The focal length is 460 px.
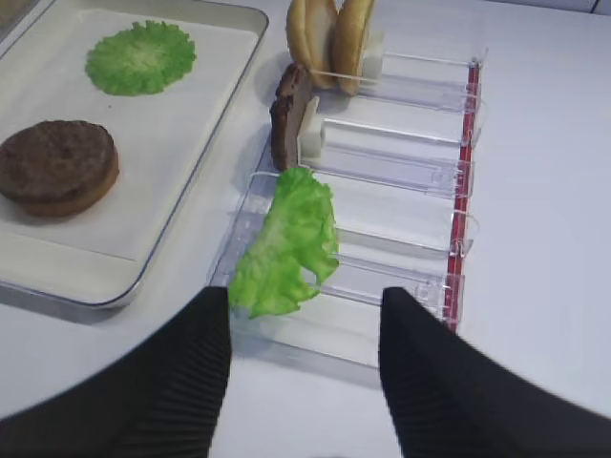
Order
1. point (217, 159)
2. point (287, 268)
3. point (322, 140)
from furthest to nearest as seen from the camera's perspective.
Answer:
point (217, 159), point (322, 140), point (287, 268)

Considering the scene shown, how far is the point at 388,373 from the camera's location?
0.111 metres

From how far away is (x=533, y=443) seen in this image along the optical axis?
54mm

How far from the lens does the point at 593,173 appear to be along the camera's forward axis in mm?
414

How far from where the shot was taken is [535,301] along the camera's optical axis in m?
0.350

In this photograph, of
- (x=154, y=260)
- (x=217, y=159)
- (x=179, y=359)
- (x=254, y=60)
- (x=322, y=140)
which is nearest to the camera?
(x=179, y=359)

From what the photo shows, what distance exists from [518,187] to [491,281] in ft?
0.325

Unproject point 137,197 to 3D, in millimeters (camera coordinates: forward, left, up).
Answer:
(405, 147, 15)

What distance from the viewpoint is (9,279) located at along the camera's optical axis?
36.5 centimetres

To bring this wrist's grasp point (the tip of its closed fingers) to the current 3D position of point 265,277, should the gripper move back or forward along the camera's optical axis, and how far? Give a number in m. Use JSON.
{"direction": "forward", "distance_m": 0.176}

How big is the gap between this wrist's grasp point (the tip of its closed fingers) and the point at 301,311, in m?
0.230

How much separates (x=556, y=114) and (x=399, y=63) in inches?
6.39

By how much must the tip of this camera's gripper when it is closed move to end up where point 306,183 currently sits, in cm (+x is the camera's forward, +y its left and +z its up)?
(18.6, 0.0, 4.6)

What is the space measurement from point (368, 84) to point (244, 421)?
1.081 ft

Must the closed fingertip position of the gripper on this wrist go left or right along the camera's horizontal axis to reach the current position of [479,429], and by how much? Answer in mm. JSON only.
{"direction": "right", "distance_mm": 22}

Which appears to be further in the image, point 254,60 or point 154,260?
point 254,60

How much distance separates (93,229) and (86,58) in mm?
224

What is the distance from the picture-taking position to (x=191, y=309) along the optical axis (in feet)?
0.334

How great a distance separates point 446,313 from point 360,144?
175mm

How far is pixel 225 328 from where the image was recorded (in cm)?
11.5

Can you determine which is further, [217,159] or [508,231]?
[217,159]

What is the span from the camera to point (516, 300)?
1.150 feet

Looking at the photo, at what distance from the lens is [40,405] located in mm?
66

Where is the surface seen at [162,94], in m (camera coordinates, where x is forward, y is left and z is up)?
(0.474, 0.147, 0.121)

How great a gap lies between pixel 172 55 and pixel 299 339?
0.342m

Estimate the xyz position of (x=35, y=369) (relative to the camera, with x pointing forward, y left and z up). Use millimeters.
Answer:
(326, 189, -108)
